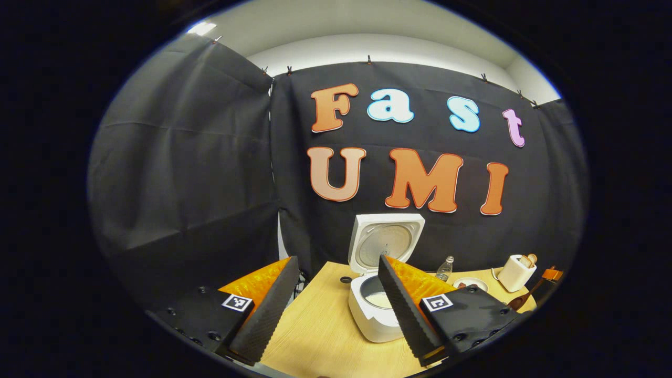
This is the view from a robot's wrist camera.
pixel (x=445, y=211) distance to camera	67.2 cm.
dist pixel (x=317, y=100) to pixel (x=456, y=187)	91.5 cm.
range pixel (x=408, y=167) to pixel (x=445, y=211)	30.7 cm.
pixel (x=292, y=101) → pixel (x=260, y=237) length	96.7 cm.
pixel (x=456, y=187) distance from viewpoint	64.3 cm.
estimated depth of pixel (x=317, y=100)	84.7 cm.
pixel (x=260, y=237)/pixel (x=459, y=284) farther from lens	Pixel (x=260, y=237).
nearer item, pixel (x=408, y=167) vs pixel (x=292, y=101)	Pixel (x=408, y=167).
